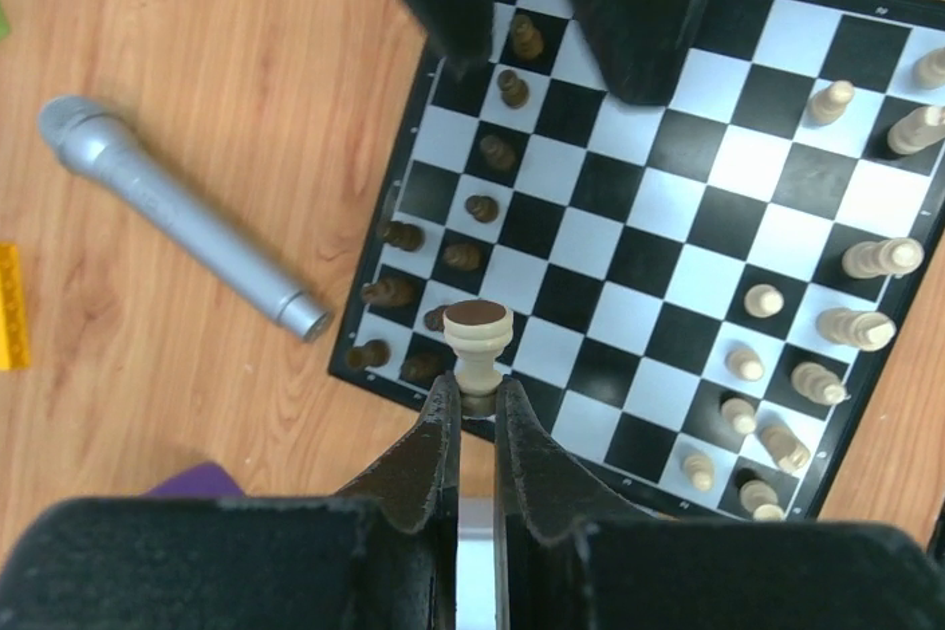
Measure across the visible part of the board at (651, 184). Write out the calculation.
Actual size ≈ 28.2 cm
Endpoints: (413, 84), (913, 295)
Size in the image = √((913 − 413)² + (295 − 84)²) = 543 px
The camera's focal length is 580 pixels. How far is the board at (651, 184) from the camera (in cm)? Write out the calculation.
Distance = focal length × actual size ÷ size in the image = 580 × 28.2 ÷ 543 = 30.1 cm
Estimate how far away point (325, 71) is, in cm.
36.5
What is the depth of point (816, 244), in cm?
28.4
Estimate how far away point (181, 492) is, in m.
0.367
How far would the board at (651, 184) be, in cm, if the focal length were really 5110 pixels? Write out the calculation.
Distance = focal length × actual size ÷ size in the image = 5110 × 28.2 ÷ 543 = 265.4 cm
